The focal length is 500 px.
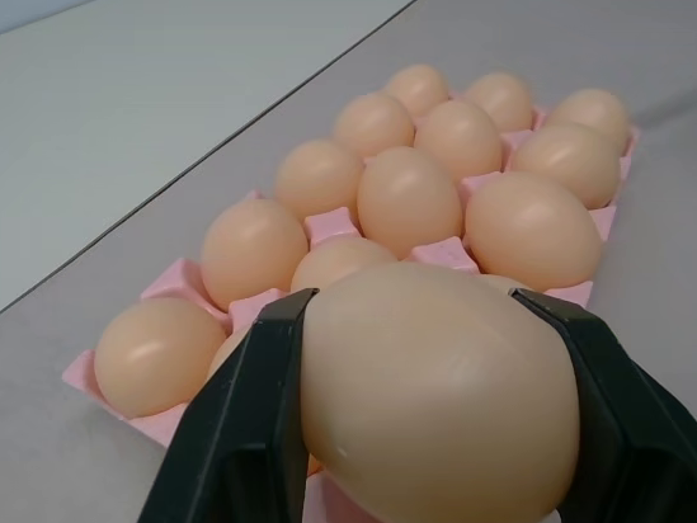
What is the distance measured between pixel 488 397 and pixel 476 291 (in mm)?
19

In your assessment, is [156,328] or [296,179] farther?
[296,179]

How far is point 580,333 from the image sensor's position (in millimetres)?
75

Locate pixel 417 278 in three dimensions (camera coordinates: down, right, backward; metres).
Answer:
(0.003, 0.011, -0.080)

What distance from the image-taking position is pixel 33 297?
222mm

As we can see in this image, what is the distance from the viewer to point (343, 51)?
0.413 m

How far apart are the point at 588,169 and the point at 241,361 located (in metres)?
0.163

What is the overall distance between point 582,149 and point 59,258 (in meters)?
0.237

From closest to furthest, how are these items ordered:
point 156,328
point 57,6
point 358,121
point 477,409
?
1. point 477,409
2. point 156,328
3. point 358,121
4. point 57,6

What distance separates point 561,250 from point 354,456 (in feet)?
0.373

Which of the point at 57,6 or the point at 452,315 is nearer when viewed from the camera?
the point at 452,315

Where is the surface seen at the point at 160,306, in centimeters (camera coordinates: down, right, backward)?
(1.4, -5.7, -15.2)

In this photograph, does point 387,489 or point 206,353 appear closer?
point 387,489

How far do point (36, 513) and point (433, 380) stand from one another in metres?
0.144

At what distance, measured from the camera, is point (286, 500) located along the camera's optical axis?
61 millimetres

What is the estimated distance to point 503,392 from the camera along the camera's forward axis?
0.213ft

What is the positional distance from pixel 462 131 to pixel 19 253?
0.217 m

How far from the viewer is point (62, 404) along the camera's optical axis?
0.177 meters

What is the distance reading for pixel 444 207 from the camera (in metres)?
0.181

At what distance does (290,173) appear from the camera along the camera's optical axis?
0.197 metres

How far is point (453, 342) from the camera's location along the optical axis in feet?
0.227

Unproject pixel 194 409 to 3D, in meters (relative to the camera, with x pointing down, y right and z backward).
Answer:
(0.020, -0.021, -0.067)

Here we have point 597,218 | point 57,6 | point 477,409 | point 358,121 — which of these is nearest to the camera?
point 477,409
